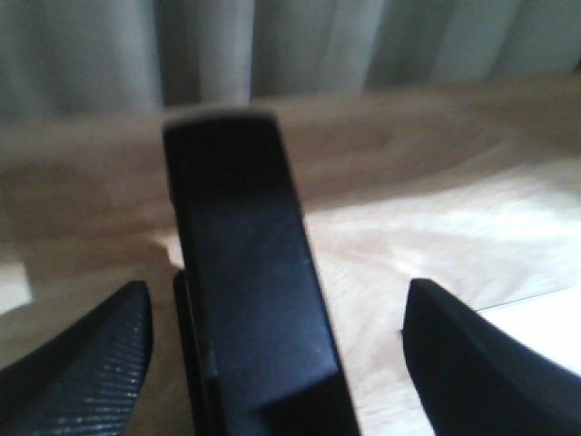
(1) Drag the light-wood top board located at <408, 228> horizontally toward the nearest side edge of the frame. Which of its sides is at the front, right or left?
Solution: right
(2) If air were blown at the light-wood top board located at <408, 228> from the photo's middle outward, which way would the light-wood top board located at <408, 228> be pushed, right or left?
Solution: right
